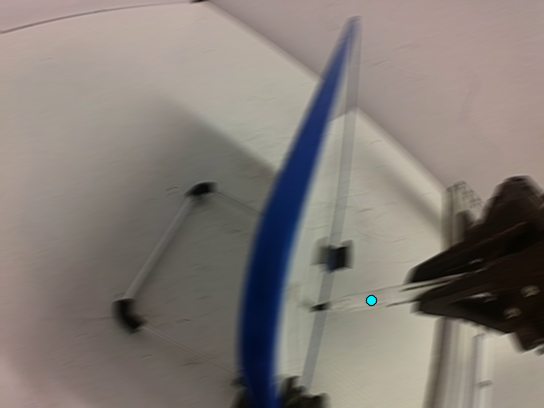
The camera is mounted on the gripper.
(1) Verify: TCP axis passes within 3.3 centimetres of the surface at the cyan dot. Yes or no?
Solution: no
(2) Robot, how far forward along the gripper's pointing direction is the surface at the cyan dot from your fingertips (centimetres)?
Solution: 6.1 centimetres
